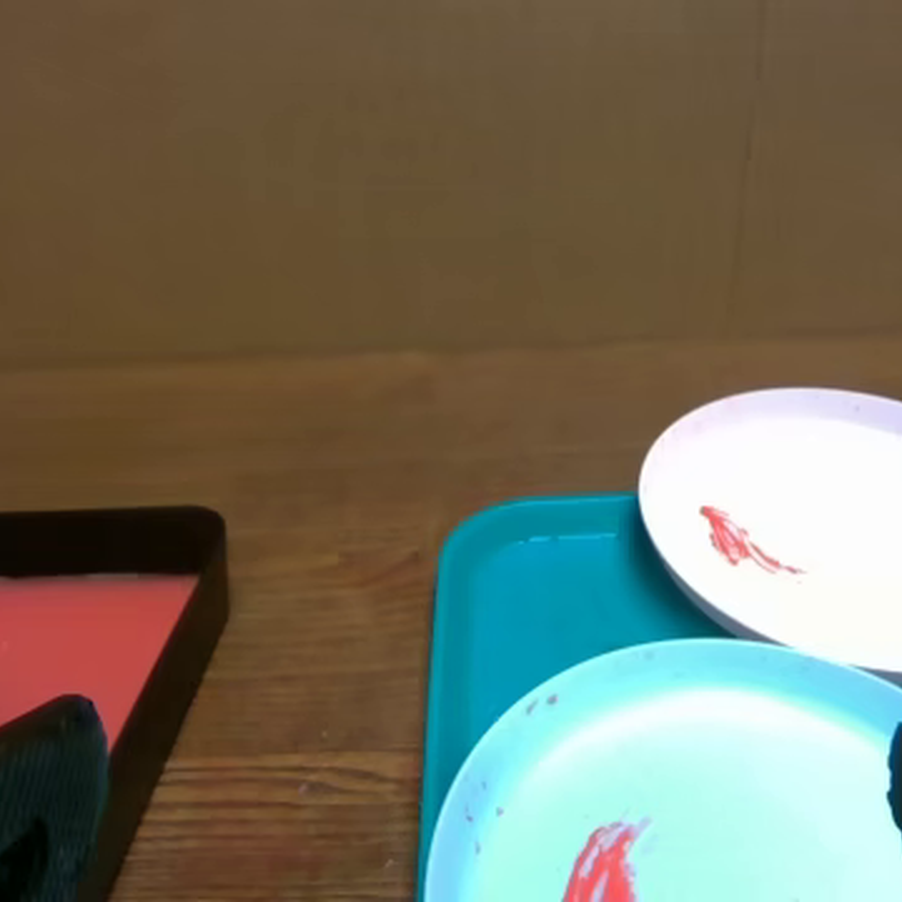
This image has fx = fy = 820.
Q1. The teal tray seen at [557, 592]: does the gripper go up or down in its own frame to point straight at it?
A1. down

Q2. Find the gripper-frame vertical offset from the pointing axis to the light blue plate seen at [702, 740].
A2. down 14.6 centimetres

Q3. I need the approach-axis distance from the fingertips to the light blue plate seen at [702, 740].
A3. ~14.3 centimetres

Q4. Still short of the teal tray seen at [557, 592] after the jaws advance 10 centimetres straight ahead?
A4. yep

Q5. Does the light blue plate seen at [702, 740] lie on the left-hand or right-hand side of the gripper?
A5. right

